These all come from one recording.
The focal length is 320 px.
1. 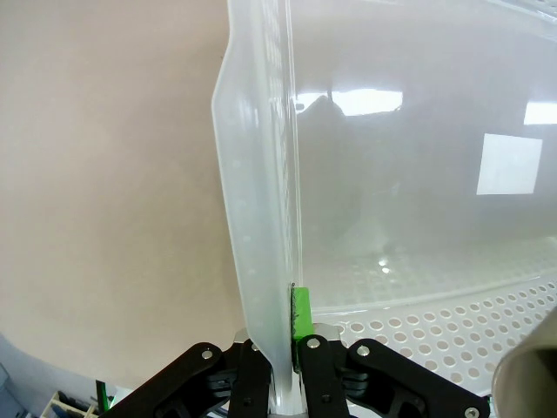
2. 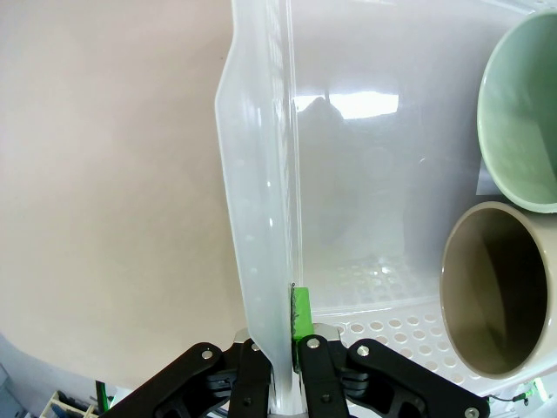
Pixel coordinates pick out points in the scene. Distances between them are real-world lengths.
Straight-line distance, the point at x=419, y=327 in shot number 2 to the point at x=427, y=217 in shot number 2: 8.4cm.
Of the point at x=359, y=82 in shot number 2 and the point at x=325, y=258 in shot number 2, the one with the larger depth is the point at x=325, y=258 in shot number 2.
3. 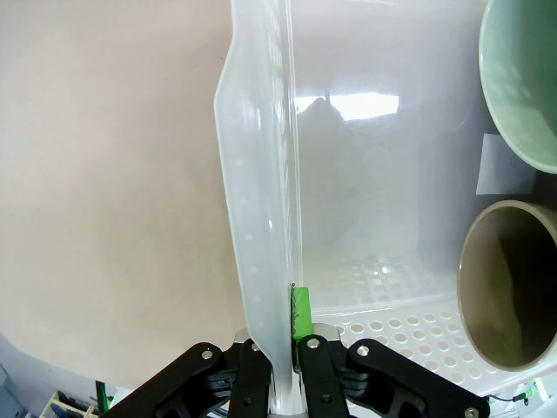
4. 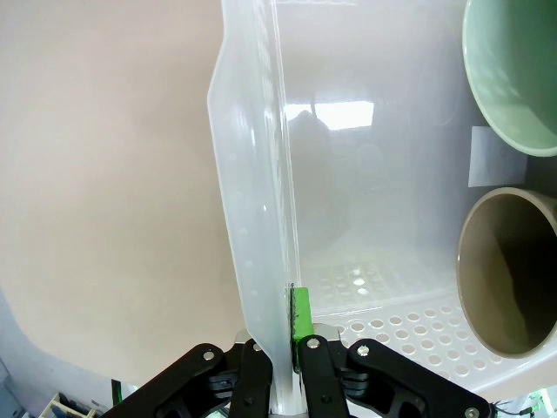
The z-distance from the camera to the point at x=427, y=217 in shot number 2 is 18.2cm.
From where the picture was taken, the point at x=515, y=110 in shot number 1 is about 15.5cm away.
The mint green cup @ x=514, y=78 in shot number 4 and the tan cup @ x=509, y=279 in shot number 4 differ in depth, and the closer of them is the mint green cup.
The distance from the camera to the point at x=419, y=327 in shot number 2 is 20.4cm.
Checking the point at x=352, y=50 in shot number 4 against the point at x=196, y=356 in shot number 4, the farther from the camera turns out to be the point at x=352, y=50 in shot number 4.
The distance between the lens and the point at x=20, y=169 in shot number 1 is 19.4cm.
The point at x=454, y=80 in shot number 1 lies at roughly 15.2cm from the camera.
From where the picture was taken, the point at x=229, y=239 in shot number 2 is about 20.2cm away.
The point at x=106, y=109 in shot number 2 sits 17.1cm from the camera.
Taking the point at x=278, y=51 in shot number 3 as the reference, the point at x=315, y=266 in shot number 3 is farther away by 5.6cm.
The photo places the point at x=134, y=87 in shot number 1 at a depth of 16.4cm.
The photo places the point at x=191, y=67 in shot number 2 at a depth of 15.8cm.
